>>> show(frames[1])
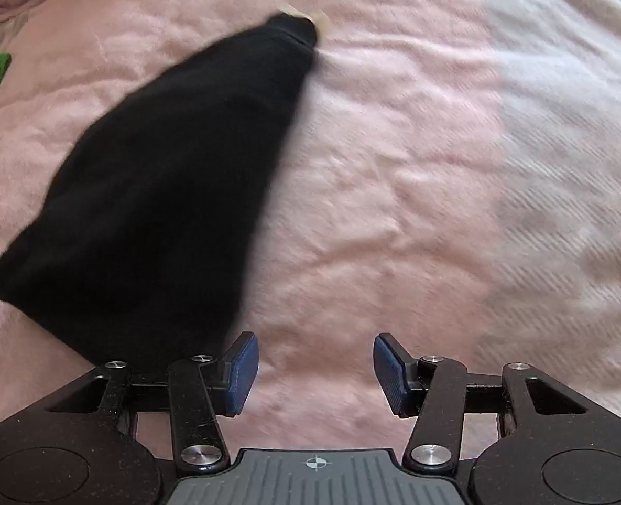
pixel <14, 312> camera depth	28.0 cm
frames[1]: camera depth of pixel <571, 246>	19.1 cm
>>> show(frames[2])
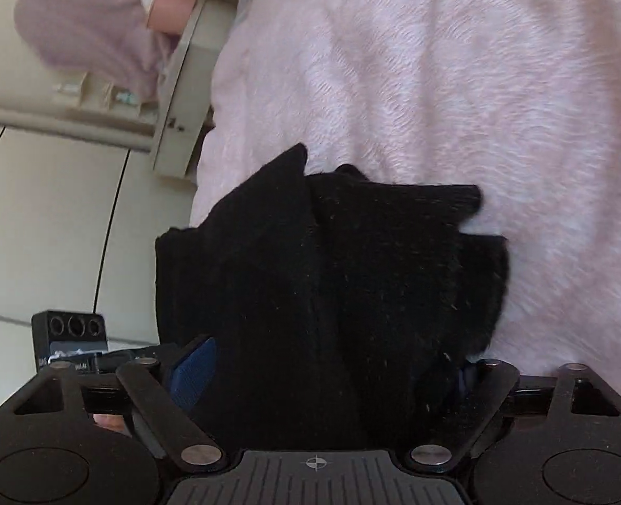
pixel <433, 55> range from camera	15.8 cm
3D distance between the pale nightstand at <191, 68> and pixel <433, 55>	99.2 cm
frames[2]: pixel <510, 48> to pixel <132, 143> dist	175.9 cm
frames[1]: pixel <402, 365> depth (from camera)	10.1 cm
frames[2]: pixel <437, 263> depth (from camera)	11.5 cm
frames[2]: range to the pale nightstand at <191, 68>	96.9 cm
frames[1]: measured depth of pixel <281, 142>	25.6 cm
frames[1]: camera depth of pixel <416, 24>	31.1 cm
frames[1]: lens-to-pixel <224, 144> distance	24.7 cm
